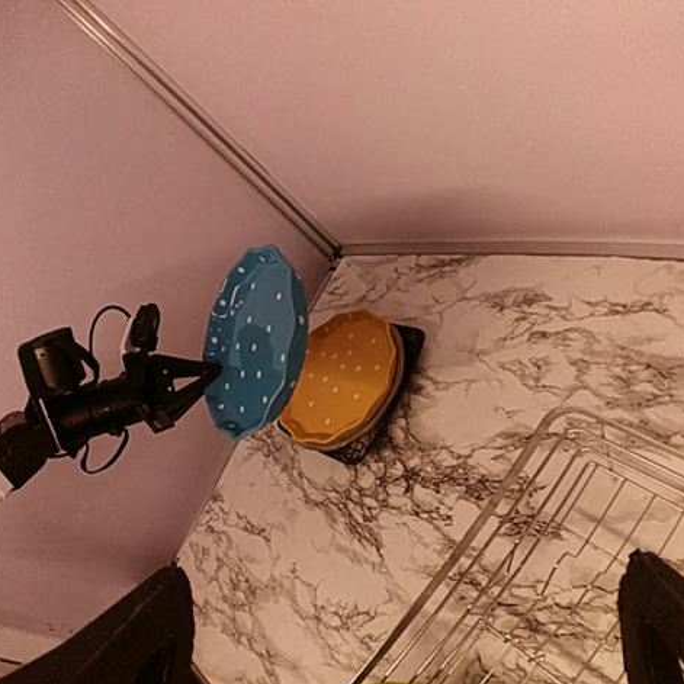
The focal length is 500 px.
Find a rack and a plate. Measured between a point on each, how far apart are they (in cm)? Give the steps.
Rack: at (514, 617), depth ≈ 39.8 cm
Plate: at (259, 320), depth ≈ 50.0 cm
Offset across the image ≈ 36.7 cm
Depth offset = 50.0 − 39.8 = 10.2 cm
Straight-line distance = √(offset across the image² + depth offset²) = √(36.7² + 10.2²) = 38.1 cm
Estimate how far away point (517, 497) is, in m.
0.466
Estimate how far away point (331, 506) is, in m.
0.597
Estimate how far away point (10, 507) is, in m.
0.585
